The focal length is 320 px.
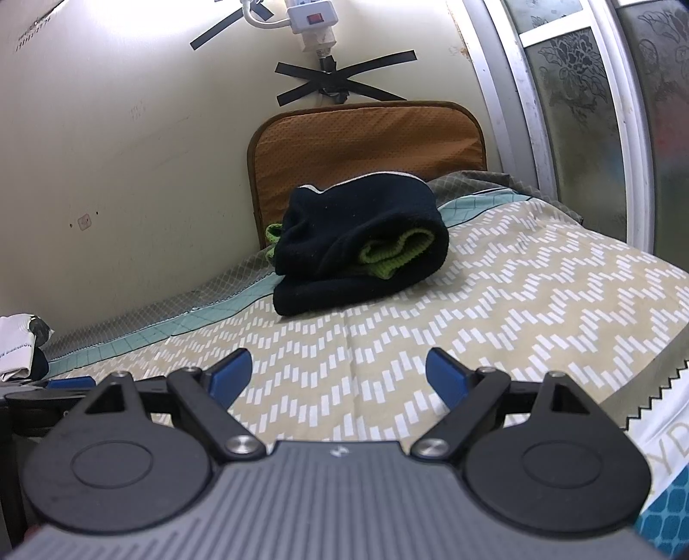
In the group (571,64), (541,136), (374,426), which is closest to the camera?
(374,426)

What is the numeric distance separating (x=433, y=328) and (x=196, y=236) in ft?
1.311

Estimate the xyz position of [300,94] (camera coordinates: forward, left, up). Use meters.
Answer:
(0.417, 0.055, 0.269)

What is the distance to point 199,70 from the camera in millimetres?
385

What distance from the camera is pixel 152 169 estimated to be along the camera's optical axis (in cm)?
43.1

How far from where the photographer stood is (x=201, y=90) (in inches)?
15.65

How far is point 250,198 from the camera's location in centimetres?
46.9

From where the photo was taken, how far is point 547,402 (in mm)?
65

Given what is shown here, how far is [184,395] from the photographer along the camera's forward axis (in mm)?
73

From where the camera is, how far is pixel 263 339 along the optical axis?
0.895 feet

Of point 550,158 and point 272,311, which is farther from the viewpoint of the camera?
point 550,158

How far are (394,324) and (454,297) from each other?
5.0 cm

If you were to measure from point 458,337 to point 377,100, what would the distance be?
384mm

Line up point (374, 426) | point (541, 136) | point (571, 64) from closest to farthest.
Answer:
point (374, 426)
point (571, 64)
point (541, 136)

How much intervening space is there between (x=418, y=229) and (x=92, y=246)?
516 millimetres

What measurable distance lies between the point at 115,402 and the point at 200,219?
43.8 cm

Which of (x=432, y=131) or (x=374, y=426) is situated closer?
(x=374, y=426)

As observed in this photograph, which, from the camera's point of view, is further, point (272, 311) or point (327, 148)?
point (327, 148)

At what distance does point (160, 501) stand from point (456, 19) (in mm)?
634

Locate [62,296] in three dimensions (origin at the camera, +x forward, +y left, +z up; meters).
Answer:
(0.425, 0.500, -0.032)

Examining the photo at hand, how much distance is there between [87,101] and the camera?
0.361 meters

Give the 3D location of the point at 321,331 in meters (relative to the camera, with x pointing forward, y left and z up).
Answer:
(0.251, 0.013, -0.042)

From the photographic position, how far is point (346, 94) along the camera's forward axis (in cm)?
41.5
